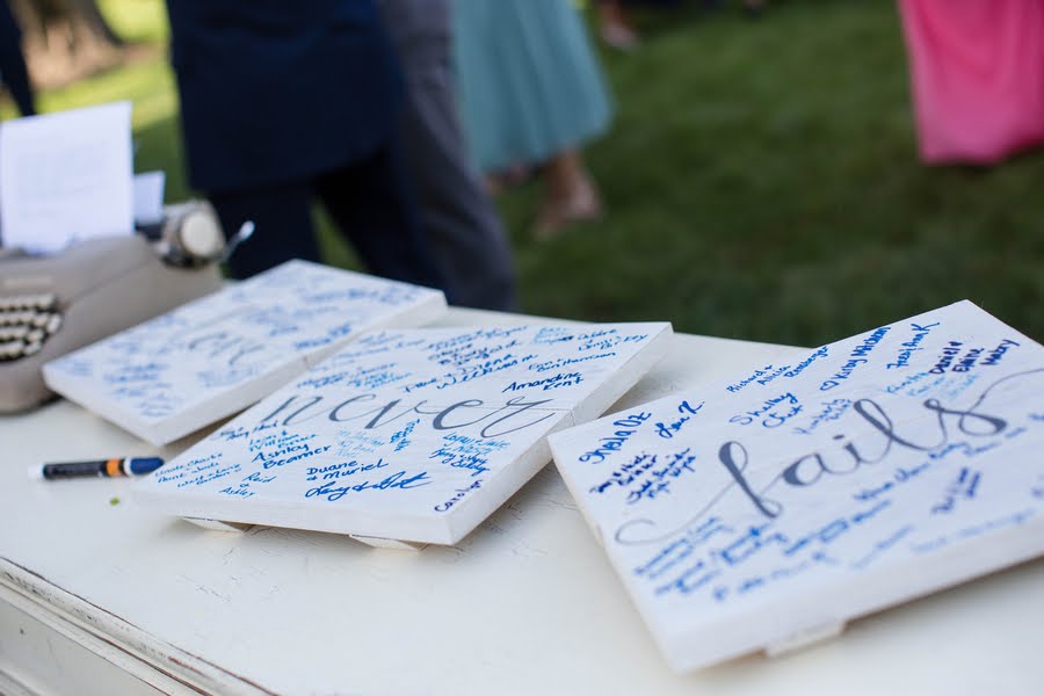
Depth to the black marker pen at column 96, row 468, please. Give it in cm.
Looks like 153.2 cm.
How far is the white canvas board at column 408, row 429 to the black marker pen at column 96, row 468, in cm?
Estimated: 33.5 cm.
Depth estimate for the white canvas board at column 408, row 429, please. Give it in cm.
Its depth is about 138.6 cm.
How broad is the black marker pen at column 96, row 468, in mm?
Just about 15 mm.
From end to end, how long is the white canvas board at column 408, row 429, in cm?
45.9 cm end to end.
